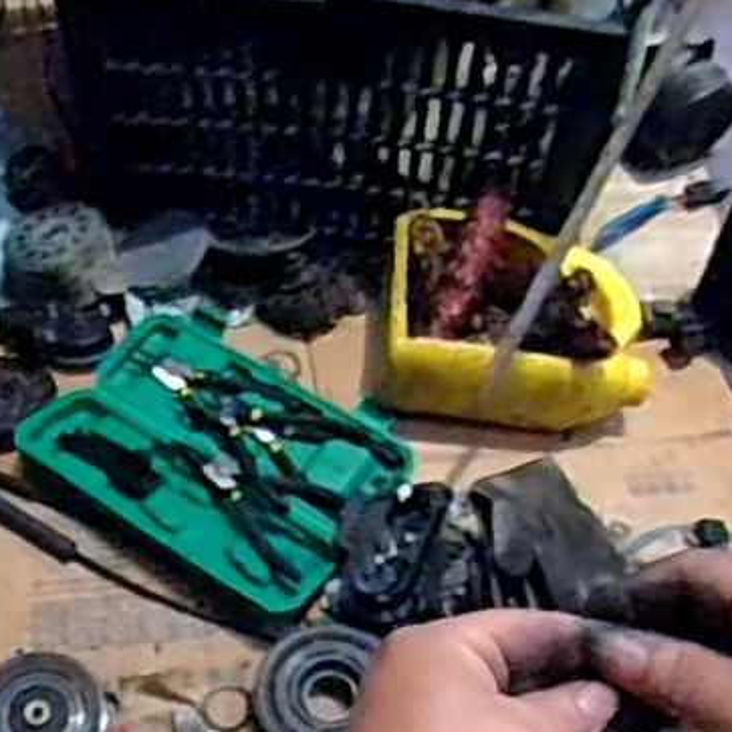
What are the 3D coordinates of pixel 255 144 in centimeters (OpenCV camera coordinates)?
(-10.5, -20.1, 110.4)

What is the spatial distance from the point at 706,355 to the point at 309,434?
1.171 ft

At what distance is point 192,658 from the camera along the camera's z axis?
90.5cm

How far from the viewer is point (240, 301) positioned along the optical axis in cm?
112.8

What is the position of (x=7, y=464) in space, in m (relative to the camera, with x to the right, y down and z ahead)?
(-0.313, 0.085, 0.988)

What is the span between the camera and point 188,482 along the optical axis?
0.97 m

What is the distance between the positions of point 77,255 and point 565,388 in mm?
457

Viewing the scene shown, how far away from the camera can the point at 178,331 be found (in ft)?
3.55

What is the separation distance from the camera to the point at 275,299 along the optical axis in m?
1.11

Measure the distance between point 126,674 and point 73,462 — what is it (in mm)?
185

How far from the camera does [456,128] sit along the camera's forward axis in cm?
106.7

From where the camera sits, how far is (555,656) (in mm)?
388

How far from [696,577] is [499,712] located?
82 mm

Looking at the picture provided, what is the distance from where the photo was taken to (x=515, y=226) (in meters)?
1.07

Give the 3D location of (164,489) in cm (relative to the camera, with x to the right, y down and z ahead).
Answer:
(-16.9, 10.3, 96.7)

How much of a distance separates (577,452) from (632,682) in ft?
2.17

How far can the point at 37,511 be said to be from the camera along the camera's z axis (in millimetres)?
965

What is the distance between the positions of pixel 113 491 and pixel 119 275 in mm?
271
